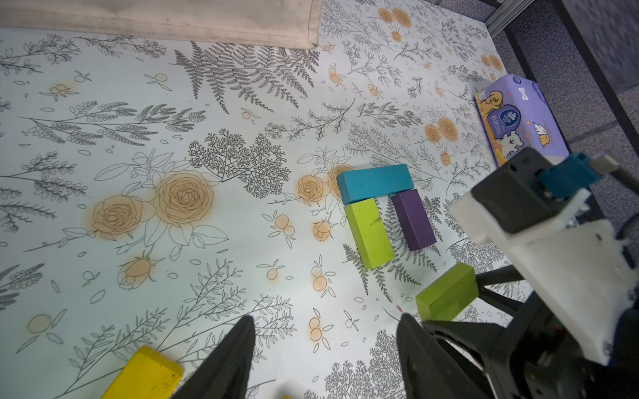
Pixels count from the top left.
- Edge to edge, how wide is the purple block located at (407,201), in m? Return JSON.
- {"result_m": 0.031}
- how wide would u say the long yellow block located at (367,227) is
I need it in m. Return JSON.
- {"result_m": 0.033}
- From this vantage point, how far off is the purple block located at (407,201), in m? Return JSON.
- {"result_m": 0.246}
